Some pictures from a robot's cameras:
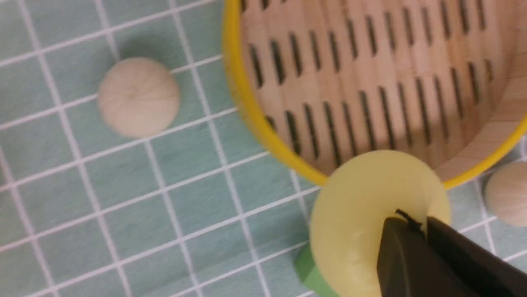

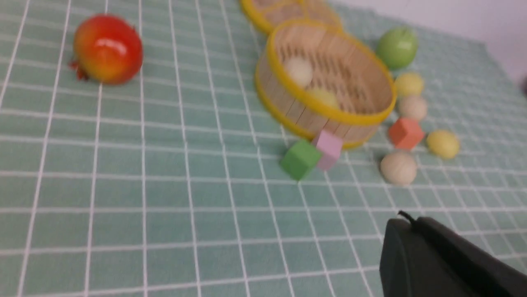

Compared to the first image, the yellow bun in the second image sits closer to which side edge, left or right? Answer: right
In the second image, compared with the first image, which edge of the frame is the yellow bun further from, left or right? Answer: left
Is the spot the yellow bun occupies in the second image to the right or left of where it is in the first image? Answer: right
